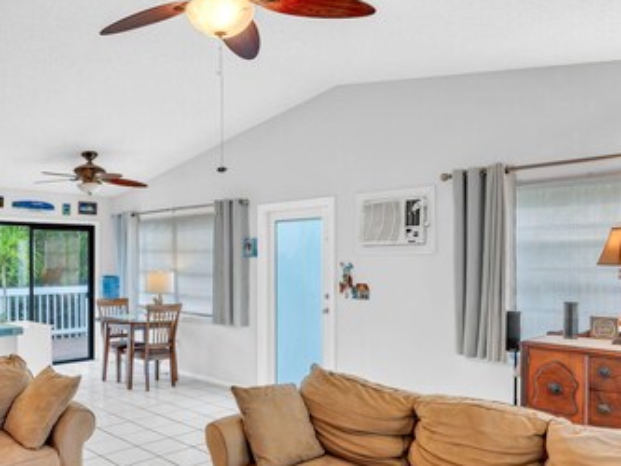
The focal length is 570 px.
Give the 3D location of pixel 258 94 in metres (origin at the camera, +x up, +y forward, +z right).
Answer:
(1.20, 5.04, -0.48)

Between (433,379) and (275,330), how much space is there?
1.80 m

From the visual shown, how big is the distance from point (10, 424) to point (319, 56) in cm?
318

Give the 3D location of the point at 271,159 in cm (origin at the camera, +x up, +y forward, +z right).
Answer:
(72, 572, -41)

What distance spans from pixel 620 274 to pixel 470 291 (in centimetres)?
92

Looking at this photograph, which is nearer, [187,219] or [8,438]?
[8,438]

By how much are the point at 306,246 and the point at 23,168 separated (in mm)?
3275

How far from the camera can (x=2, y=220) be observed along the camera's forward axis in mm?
6635

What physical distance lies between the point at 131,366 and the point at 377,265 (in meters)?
2.89

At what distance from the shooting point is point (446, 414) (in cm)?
245

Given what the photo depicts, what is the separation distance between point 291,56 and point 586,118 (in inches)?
78.8

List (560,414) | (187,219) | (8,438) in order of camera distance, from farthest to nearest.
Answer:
(187,219), (560,414), (8,438)

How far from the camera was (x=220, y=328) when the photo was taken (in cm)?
615

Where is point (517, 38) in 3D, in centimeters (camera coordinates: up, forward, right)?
(111, 355, 117)

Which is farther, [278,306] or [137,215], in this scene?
[137,215]

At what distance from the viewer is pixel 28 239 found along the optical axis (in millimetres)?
6945

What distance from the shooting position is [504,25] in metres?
3.36

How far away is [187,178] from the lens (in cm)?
659

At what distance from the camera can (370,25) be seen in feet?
11.8

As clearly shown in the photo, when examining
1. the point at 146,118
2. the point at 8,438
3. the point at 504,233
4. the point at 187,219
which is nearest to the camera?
the point at 8,438

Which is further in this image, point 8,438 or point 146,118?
point 146,118

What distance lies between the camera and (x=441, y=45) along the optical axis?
3819mm

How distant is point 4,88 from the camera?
4.08 meters
